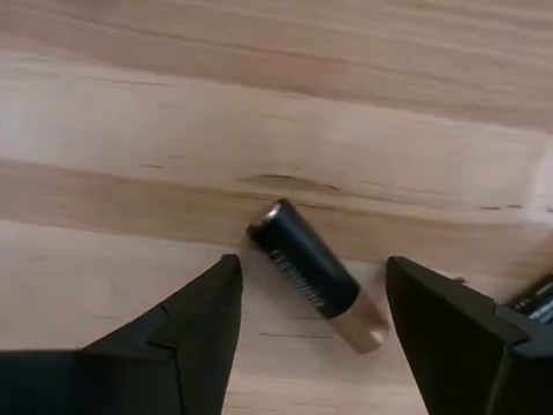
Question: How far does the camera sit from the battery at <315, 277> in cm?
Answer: 9.8 cm

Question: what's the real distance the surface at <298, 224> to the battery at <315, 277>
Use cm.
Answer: 1.5 cm

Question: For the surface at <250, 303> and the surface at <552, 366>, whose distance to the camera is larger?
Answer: The surface at <250, 303>

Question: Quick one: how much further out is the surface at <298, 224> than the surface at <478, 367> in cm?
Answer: 3.2 cm

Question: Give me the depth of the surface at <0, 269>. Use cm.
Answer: 10.2 cm

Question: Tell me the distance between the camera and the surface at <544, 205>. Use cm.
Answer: 10.6 cm

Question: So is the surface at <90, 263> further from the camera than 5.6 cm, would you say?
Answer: Yes

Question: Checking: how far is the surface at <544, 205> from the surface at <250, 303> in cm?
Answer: 9.0 cm

